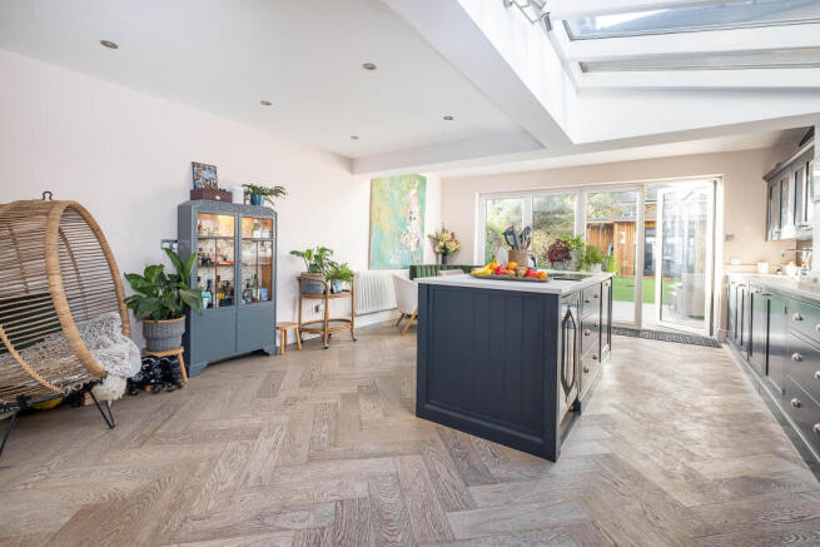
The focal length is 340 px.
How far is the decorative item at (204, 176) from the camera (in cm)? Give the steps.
Opposite edges: (197, 161), (197, 189)
Physical span ≈ 25.7 cm
Span in pixels = 189 − 161 = 28 px
Distance from the camera = focal length × physical span / span in pixels = 340 × 25.7 / 28 = 312.1 cm
